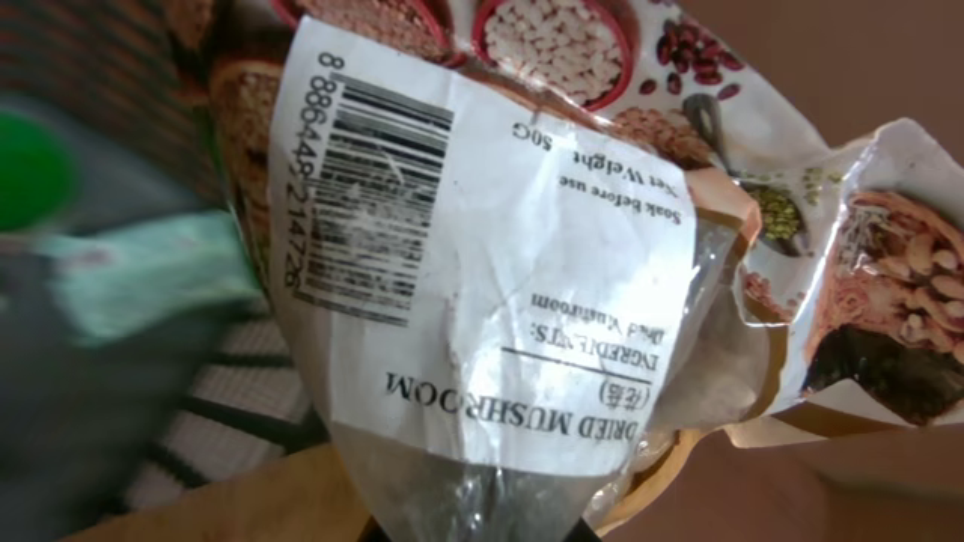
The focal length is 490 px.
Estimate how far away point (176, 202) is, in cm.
38.6
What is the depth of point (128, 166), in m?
0.37
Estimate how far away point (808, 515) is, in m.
1.03
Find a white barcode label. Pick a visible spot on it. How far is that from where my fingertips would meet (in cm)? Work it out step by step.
Where the fingertips would meet: at (480, 445), depth ≈ 9.5 cm
White barcode label: at (484, 231), depth ≈ 6.6 cm
Ahead = object depth - fingertip depth = 6.6 - 9.5 = -2.9 cm
Right of the fingertips ≈ 0.1 cm
Down from the fingertips ≈ -3.9 cm
Total distance = √(ahead² + right² + down²) = √((-2.9)² + 0.1² + (-3.9)²) = 4.9 cm
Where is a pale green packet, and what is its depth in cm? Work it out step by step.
Location: (158, 268)
Opposite edges: (134, 225), (162, 318)
Size in pixels = √((162 - 134)² + (318 - 225)²) = 97 px
True size ≈ 7.0 cm
Depth = focal length × true size / size in pixels = 490 × 7.0 / 97 = 35.4 cm
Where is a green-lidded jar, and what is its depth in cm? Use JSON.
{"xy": [38, 188], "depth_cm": 27.9}
